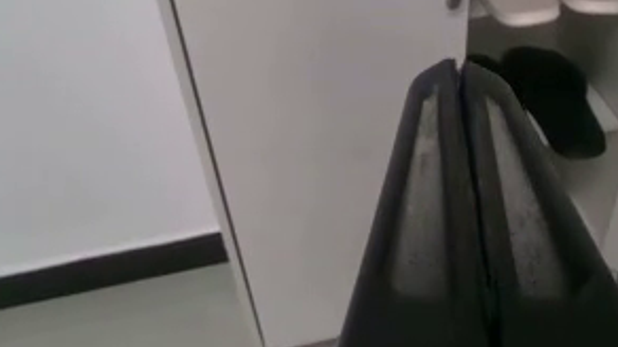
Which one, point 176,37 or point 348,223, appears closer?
point 176,37

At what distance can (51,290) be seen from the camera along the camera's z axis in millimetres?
1183

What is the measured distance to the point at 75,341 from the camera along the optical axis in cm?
114.5

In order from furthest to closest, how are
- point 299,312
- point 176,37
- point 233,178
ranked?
1. point 299,312
2. point 233,178
3. point 176,37

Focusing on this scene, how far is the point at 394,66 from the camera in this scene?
627mm

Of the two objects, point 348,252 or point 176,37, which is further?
point 348,252

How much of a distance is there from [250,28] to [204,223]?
0.617 metres

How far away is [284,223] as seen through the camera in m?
0.748

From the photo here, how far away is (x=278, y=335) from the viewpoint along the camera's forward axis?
2.942 ft

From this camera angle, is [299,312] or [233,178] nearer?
[233,178]

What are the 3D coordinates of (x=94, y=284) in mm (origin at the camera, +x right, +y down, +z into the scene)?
(-340, 176, 1189)

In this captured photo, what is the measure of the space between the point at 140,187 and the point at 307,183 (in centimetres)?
43.3

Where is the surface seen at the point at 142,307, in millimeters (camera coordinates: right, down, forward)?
(-259, 211, 1170)

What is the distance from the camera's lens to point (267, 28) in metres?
0.571

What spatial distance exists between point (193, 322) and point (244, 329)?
81 mm

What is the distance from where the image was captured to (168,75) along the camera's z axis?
93.3cm

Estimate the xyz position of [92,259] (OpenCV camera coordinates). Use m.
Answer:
(-0.333, 0.131, 1.152)

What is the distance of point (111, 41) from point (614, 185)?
2.209 feet

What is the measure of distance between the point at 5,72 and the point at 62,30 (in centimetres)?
9.5

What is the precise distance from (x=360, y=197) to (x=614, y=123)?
0.358 meters

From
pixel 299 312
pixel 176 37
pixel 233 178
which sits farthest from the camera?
pixel 299 312

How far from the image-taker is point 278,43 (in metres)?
0.584

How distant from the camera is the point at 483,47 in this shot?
0.963 metres
